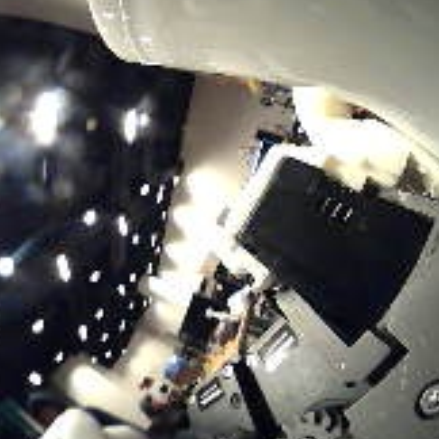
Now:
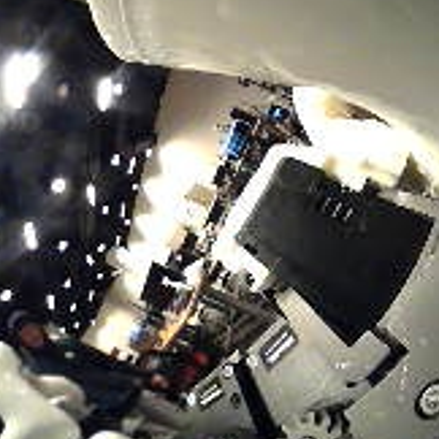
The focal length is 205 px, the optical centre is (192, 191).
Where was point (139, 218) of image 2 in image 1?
[170, 246]
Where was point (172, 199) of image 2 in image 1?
[202, 226]
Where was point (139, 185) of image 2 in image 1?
[168, 212]
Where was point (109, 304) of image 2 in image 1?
[142, 334]
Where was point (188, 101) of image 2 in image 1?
[211, 124]
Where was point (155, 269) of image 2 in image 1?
[197, 300]
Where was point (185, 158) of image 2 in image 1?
[213, 184]
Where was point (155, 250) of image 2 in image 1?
[188, 278]
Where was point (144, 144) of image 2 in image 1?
[172, 172]
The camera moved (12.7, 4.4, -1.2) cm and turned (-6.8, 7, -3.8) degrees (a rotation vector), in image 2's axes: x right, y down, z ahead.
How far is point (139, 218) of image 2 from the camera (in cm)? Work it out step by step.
In image 1: (170, 246)
Lens distortion: small
Corrected for the turn = (170, 246) rotated by (6.8, -7, 3.8) degrees = (142, 219)
Shift in x = 142 - 139 = 3 px, too small to triangulate
Depth ≈ 734.6 cm
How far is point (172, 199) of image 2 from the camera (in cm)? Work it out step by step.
In image 1: (202, 226)
Lens distortion: small
Corrected for the turn = (202, 226) rotated by (6.8, -7, 3.8) degrees = (175, 201)
Shift in x = 175 - 172 = 3 px, too small to triangulate
Depth ≈ 676.5 cm
